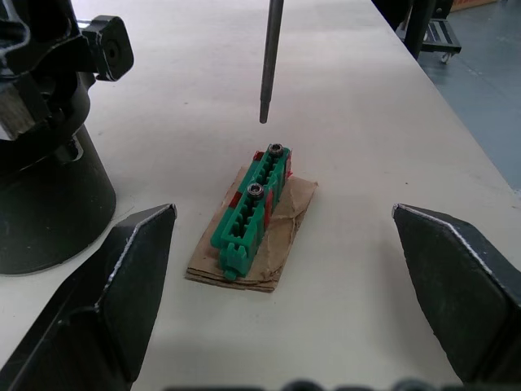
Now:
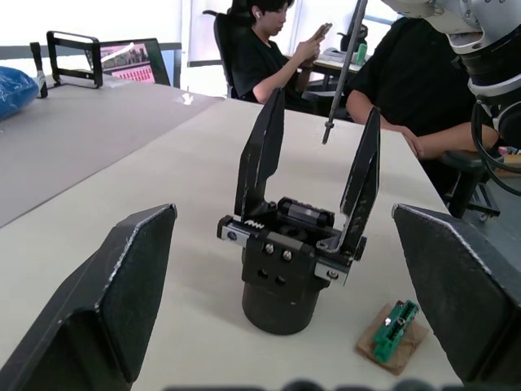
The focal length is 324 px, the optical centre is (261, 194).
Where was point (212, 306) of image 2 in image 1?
out of view
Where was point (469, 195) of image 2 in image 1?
[424, 22]
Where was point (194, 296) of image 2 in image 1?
out of view
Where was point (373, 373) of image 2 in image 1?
[209, 296]
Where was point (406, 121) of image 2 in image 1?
out of view
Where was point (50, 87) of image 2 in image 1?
out of view
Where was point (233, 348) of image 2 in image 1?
out of view
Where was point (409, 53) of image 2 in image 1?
out of view
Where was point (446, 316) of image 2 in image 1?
on the gripper
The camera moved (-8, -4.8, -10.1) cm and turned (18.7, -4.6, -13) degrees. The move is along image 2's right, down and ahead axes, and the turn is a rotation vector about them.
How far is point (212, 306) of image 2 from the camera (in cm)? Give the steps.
Match in image 1: out of view, so can't triangulate
Depth by eye ≈ 20.5 cm
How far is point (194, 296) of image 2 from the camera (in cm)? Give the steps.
Match in image 1: out of view, so can't triangulate
Depth by eye ≈ 21.0 cm
